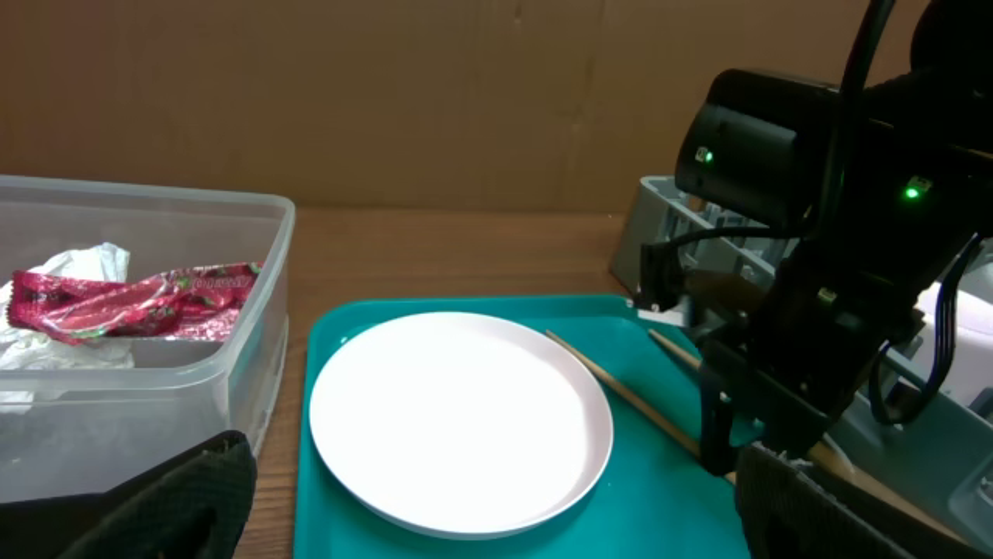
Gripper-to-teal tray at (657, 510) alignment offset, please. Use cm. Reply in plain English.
Slide 9.3 cm to the right and 17.5 cm down.

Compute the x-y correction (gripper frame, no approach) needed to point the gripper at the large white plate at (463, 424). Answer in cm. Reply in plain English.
The sideways and vertical offset from the gripper's axis to the large white plate at (463, 424) is 2.2 cm to the left and 15.1 cm down.

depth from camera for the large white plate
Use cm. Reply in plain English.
I'd say 32.2 cm.

